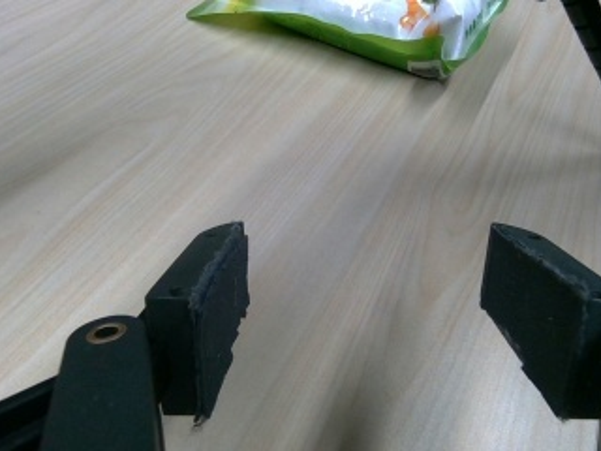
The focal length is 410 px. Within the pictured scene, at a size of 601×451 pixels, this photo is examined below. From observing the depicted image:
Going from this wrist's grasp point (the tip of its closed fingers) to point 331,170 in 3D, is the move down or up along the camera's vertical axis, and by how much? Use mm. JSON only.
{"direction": "up", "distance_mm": 36}

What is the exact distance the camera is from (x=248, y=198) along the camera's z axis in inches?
7.83

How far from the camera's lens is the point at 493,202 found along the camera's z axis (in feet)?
0.640

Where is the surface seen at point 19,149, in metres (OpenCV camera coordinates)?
(-0.145, -0.039, 0.221)

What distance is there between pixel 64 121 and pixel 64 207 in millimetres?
66

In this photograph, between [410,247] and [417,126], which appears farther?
[417,126]

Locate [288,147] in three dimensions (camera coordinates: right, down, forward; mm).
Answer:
(-6, -42, 220)

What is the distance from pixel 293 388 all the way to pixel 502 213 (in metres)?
0.127

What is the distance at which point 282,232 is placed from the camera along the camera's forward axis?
18.6cm

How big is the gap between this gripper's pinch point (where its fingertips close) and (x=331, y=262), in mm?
64

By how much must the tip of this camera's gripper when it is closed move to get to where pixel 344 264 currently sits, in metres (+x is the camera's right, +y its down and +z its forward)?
(0.001, 0.009, 0.063)

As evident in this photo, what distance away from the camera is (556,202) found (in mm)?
194

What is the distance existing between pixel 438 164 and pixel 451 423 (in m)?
0.128

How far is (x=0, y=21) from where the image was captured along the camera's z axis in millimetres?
300

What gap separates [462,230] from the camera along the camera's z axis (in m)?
0.185

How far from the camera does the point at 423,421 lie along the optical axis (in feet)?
0.447

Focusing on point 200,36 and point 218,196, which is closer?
point 218,196

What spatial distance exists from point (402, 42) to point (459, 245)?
5.32 inches

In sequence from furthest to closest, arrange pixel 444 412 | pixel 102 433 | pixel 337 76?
pixel 337 76 > pixel 444 412 > pixel 102 433

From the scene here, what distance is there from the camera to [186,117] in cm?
23.6

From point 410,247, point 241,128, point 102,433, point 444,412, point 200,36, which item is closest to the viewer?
point 102,433

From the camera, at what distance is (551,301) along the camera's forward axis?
2.90 inches

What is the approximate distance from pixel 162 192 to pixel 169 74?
100 millimetres

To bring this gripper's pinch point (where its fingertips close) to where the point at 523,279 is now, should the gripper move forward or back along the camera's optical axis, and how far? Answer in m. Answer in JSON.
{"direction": "back", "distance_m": 0.030}

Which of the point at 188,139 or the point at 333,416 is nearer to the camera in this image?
the point at 333,416

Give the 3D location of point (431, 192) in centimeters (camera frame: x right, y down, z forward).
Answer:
(6.5, -1.6, 20.0)

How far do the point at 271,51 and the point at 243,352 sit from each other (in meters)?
0.207
